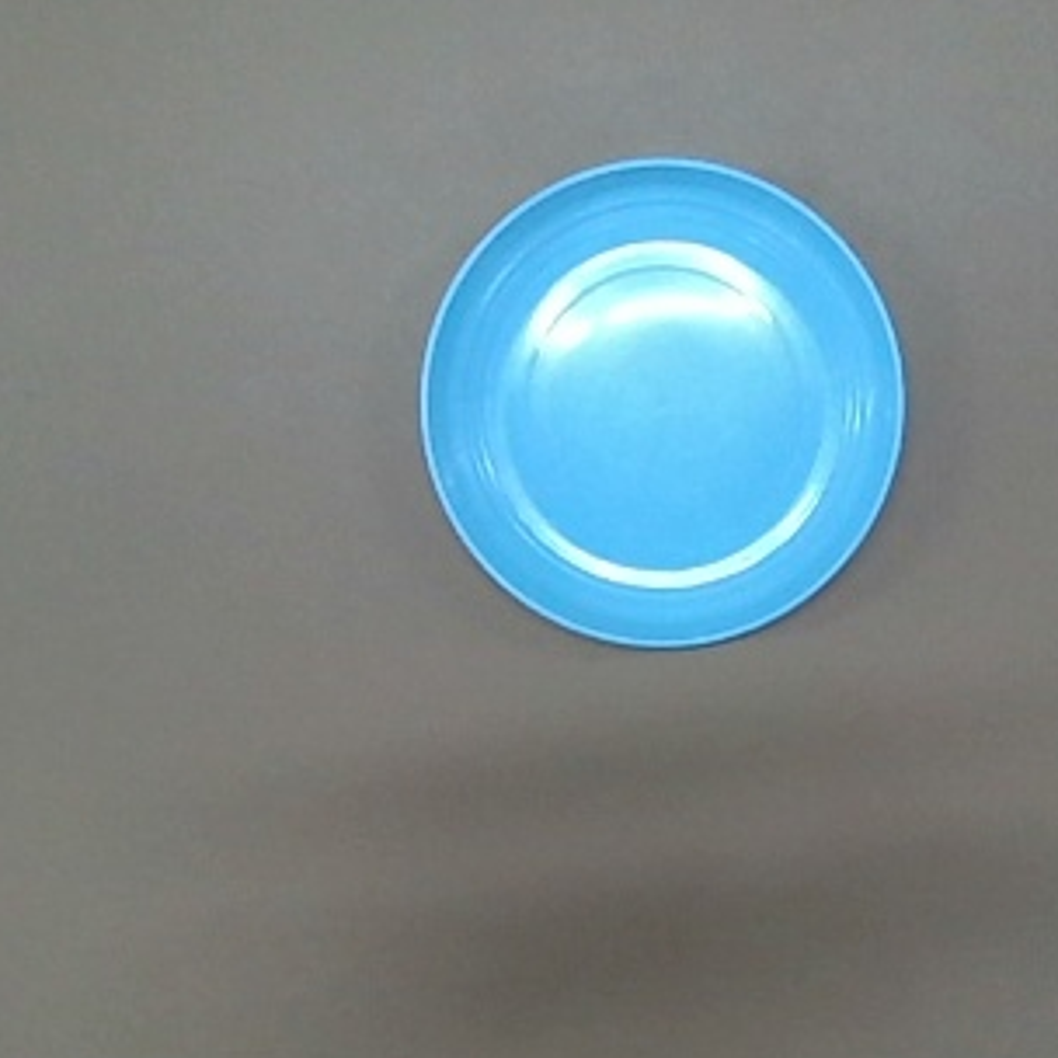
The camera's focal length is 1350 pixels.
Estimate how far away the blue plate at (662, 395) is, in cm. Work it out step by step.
Physical size: about 19.6 cm
Edge pixels: (662, 161), (662, 645)
Size in pixels = 645 - 161 = 484 px
Distance from the camera = focal length * physical size / size in pixels = 1350 * 19.6 / 484 = 54.7 cm
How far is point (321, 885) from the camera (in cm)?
60.4
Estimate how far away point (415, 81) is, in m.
0.55
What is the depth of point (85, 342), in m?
0.57
